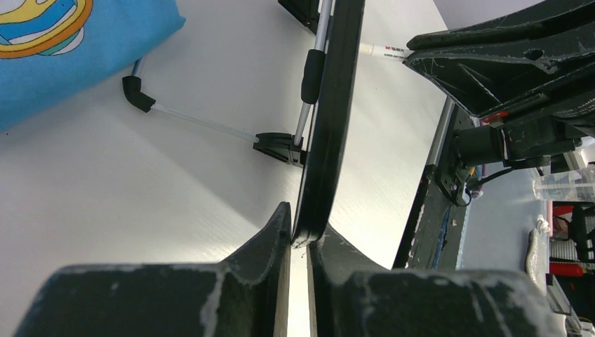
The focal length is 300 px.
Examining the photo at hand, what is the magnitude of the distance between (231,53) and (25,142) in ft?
0.515

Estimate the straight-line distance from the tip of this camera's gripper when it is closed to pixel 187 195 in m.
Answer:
0.106

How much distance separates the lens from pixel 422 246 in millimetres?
407

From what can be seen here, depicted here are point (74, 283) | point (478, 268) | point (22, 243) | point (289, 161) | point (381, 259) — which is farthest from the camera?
point (478, 268)

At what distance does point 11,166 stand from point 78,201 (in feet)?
0.114

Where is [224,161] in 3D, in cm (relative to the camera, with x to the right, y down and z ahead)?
(-6.2, -0.6, 24.1)

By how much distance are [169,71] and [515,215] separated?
759 mm

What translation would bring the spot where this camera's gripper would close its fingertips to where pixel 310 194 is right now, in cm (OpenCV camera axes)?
(0.4, -1.3, -7.5)

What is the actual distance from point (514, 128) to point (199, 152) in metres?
0.420

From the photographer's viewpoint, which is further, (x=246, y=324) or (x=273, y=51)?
(x=273, y=51)

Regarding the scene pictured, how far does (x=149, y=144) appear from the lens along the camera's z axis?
206 mm

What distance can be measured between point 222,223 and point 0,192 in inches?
4.92

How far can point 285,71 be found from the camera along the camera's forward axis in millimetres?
297

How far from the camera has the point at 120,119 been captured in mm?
197

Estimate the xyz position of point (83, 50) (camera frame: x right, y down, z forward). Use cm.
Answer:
(-12.3, -6.7, 16.9)

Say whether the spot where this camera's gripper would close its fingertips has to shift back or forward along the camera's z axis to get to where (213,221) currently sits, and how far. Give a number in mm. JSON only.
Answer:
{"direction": "forward", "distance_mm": 78}

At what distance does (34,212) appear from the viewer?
0.534 ft

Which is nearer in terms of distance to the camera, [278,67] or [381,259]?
[278,67]

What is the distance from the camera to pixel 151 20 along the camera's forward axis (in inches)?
7.69

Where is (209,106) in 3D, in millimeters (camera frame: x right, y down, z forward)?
(-73, -50, 239)

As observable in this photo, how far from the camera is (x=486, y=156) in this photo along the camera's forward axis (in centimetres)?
47.1

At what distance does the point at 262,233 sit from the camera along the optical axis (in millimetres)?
101

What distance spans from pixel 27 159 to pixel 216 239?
12.1 cm

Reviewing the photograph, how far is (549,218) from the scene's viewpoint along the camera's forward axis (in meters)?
0.867

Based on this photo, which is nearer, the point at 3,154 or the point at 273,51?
the point at 3,154

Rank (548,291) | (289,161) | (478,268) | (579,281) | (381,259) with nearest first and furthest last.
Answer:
(289,161) → (381,259) → (478,268) → (548,291) → (579,281)

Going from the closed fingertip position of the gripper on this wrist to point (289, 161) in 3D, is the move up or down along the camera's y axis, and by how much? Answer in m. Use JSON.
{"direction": "up", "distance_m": 0.026}
